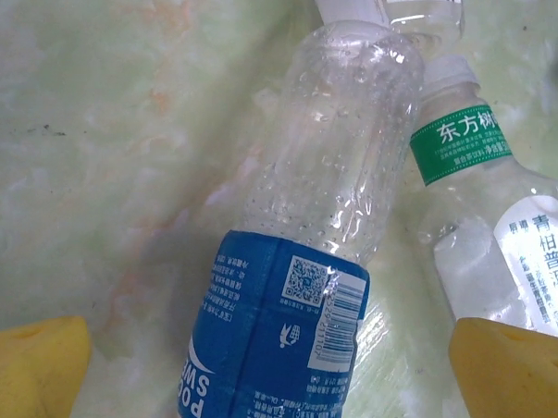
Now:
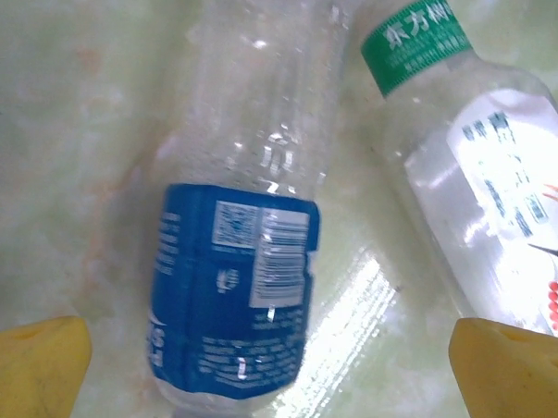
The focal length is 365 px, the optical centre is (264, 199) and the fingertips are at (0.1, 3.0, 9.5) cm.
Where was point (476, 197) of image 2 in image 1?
[517, 290]
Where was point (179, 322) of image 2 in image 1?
[230, 371]
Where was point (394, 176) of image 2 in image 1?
[424, 257]
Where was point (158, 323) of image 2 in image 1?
[204, 369]
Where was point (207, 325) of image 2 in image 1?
[262, 379]
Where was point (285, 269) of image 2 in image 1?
[341, 333]
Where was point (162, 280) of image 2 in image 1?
[213, 325]
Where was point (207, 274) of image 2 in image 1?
[270, 326]
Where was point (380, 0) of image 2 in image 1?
[434, 101]
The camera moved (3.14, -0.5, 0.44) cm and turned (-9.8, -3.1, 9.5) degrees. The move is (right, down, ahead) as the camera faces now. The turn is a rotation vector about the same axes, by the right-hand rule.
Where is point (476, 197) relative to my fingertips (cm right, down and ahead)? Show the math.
Same point in image 1: (517, 290)
Lens distortion: small
Without the rotation = (517, 290) rotated by (9.8, 3.1, -9.5) degrees = (549, 183)
Shift in x = 549 - 476 = 73 px
Pixels from centre = 549 - 264 = 285 px
Depth = (focal length × move right - pixels from centre × move ahead) / shift = (365 × 3.14 - 285 × 0.44) / 73 = (1146.1 - 125.4) / 73 = 1020.7 / 73 = 14.0 cm
Right of the camera = (x - centre x) × depth / focal length = (476 - 264) × 14.0 / 365 = 8.1 cm
Down from the camera = (y - centre y) × depth / focal length = (197 - 199) × 14.0 / 365 = -0.1 cm
Offset = (right, down, depth) - fingertips = (8.1, -0.1, 14.0) - (0.1, 3.0, 9.5) = (8.0, -3.1, 4.5) cm
Would the fingertips close on that exact spot? no
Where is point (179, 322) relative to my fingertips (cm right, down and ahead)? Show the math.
Same point in image 1: (230, 371)
Lens distortion: small
Without the rotation = (230, 371) rotated by (9.8, 3.1, -9.5) degrees = (273, 301)
Shift in x = 273 - 179 = 94 px
Pixels from centre = 273 - 264 = 9 px
Depth = (focal length × move right - pixels from centre × move ahead) / shift = (365 × 3.14 - 9 × 0.44) / 94 = (1146.1 - 3.96) / 94 = 1142.14 / 94 = 12.2 cm
Right of the camera = (x - centre x) × depth / focal length = (179 - 264) × 12.2 / 365 = -2.8 cm
Down from the camera = (y - centre y) × depth / focal length = (322 - 199) × 12.2 / 365 = 4.1 cm
Offset = (right, down, depth) - fingertips = (-2.8, 4.1, 12.2) - (0.1, 3.0, 9.5) = (-2.9, 1.1, 2.7) cm
Would the fingertips close on that exact spot? no
